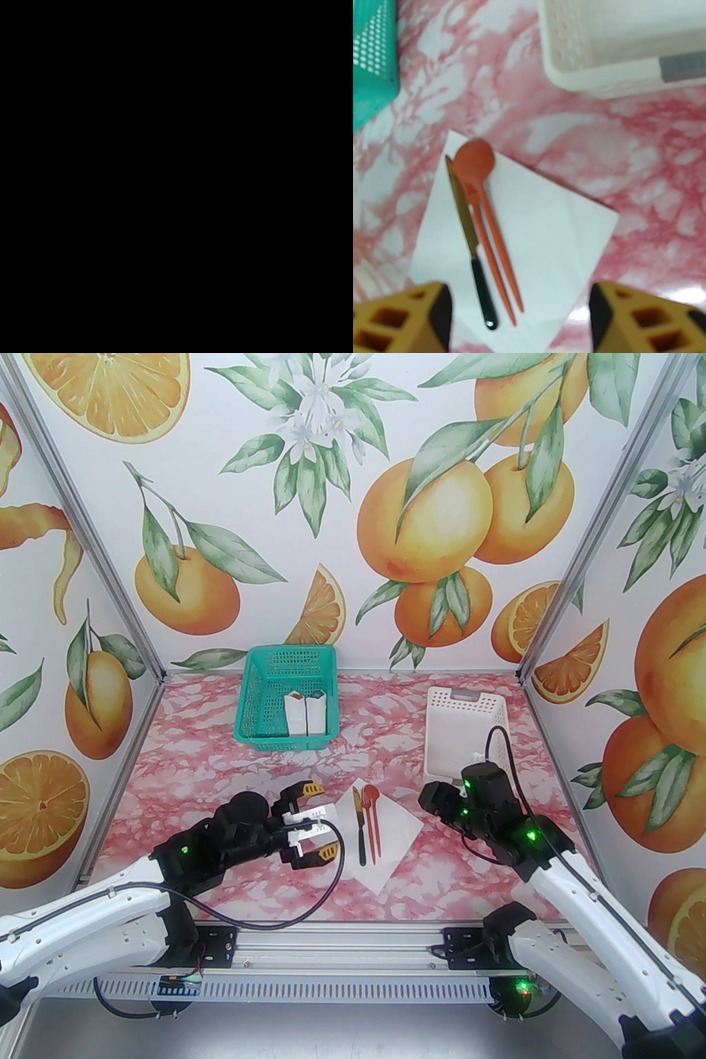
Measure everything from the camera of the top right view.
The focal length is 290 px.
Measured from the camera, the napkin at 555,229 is 242 millimetres away.
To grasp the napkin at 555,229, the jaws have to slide right.
